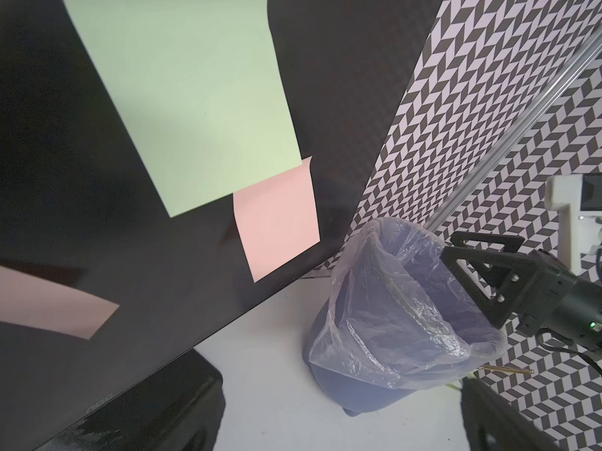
Prompt: dist the low pink note @ 23,304 to point 360,107 in meters? Number only.
Response: 0.226

Prompt: Kindly provide the distance between the loose plastic liner @ 367,250 and point 120,311. Use meters. Number only.
Response: 0.259

Prompt: Which of the two, point 543,244 or the low pink note @ 23,304, is further from the camera?
Response: point 543,244

Prompt: Answer this for the image: the loose plastic liner @ 367,250 closer to the camera than point 44,55?
Response: no

